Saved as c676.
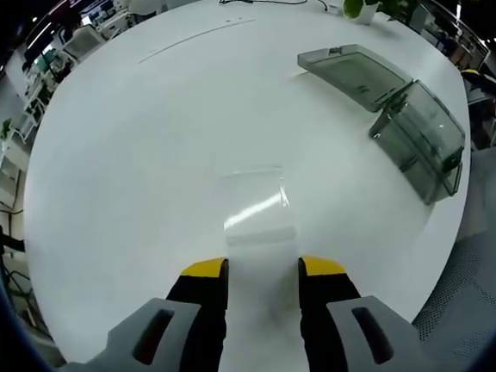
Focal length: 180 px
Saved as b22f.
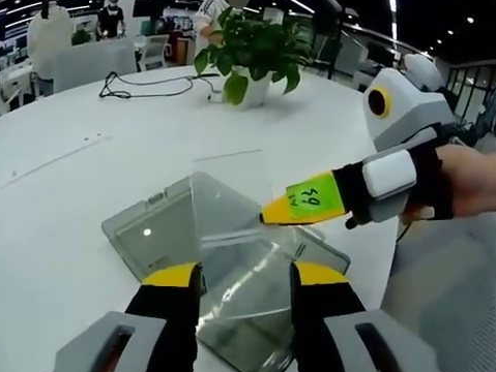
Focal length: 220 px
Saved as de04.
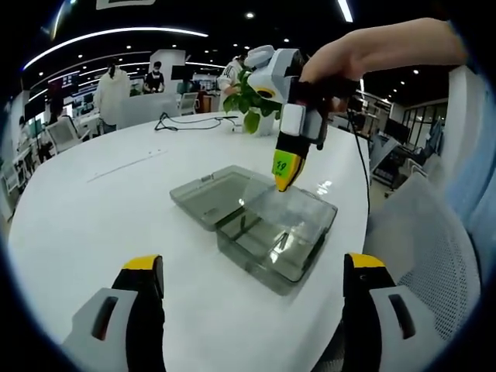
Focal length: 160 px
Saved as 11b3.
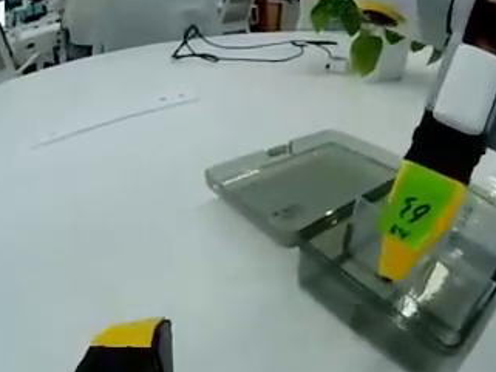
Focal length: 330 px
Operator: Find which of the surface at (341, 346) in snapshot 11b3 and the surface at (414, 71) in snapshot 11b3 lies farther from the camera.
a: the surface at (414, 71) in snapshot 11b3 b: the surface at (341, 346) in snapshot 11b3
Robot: a: the surface at (414, 71) in snapshot 11b3
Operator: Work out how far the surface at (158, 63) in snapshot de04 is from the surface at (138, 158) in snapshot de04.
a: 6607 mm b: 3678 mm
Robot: b: 3678 mm
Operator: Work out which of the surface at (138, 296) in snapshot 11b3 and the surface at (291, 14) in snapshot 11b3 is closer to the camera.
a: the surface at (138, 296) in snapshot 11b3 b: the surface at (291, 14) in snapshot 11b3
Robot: a: the surface at (138, 296) in snapshot 11b3
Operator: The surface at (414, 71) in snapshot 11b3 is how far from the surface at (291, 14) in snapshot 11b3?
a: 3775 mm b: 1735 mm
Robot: a: 3775 mm
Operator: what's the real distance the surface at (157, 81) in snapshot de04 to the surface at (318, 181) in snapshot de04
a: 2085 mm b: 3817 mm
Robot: b: 3817 mm
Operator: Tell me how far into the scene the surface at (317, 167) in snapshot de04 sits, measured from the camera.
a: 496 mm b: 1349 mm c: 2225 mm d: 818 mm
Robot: a: 496 mm
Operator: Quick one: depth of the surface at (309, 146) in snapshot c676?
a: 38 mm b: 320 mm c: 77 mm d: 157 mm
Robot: d: 157 mm
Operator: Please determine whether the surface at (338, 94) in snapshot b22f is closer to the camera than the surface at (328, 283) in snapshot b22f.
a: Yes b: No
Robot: b: No
